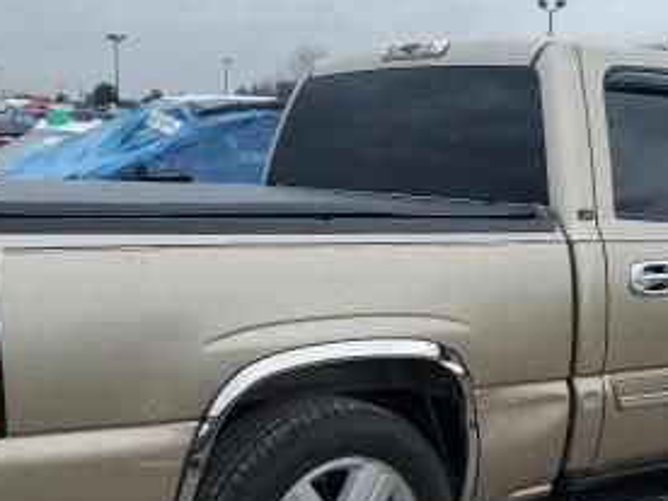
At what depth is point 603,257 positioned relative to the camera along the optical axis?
12.6ft

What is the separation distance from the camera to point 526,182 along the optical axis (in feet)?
13.1

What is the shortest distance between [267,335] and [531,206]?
1.13m

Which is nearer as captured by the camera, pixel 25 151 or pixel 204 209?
pixel 204 209

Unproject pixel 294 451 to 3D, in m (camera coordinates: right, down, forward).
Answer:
(-0.10, 0.52, 3.17)

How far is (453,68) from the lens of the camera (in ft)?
14.4

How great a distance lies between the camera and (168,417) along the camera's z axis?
300 cm

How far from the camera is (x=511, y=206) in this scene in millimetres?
3858

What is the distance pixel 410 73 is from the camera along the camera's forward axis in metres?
4.61

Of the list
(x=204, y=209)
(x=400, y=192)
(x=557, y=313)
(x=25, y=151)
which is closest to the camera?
(x=204, y=209)

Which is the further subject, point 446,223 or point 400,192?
point 400,192

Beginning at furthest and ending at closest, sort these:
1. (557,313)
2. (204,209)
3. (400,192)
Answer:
(400,192), (557,313), (204,209)

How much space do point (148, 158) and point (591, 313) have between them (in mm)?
6301

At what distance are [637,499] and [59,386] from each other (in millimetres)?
2065

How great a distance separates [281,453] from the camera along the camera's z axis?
3.16 metres

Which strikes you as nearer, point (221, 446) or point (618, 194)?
point (221, 446)

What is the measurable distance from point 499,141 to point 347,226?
3.17ft

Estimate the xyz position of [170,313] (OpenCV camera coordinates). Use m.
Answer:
(-0.39, 0.15, 2.98)

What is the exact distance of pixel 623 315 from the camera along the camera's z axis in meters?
3.87

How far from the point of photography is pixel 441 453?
12.3 feet

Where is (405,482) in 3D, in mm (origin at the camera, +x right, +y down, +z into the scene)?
(198, 645, 3418)

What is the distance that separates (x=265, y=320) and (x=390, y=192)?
147cm

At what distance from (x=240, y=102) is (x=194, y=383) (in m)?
7.57
